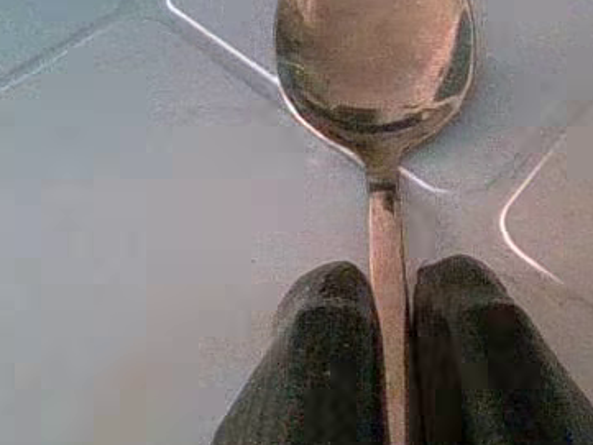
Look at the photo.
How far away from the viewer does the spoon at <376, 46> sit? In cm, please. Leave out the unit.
13.0

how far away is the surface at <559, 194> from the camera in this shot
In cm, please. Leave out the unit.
11.5

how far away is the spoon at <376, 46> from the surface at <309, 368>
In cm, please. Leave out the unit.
7.9

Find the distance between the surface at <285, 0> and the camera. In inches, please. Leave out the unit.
5.4

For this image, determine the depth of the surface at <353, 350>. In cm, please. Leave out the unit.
7.3

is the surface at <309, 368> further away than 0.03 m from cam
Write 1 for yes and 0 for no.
1

